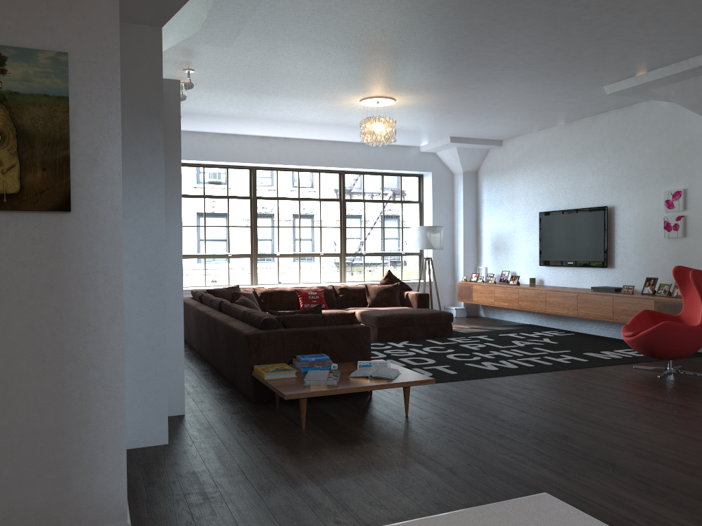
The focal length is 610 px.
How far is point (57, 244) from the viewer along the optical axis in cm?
232

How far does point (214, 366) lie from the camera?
6059 millimetres

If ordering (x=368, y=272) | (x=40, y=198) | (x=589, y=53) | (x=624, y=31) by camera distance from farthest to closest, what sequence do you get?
(x=368, y=272)
(x=589, y=53)
(x=624, y=31)
(x=40, y=198)

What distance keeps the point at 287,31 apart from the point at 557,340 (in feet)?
16.7

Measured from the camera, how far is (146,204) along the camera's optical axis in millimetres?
3661

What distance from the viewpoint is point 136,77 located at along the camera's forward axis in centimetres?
363

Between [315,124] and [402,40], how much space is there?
11.7ft

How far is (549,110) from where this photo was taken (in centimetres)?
795

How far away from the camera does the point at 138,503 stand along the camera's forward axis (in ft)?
9.35

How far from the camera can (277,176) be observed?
32.9ft

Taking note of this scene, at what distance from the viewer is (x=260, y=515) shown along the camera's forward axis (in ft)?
8.90

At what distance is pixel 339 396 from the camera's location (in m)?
4.93

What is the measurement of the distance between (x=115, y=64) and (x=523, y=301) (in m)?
7.57

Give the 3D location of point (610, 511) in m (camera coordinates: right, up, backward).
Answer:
(1.16, -1.11, -2.72)

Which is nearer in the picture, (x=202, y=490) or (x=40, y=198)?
(x=40, y=198)

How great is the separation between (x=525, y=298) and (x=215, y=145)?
5186mm

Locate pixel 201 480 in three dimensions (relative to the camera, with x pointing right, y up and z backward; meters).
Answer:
(-0.77, -1.12, -3.13)

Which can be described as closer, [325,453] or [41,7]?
[41,7]

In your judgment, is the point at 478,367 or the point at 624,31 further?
the point at 478,367

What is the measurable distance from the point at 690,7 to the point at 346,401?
397 cm

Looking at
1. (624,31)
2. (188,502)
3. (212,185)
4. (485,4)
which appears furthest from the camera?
(212,185)

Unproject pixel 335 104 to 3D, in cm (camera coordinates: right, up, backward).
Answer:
(-19, 196, -752)
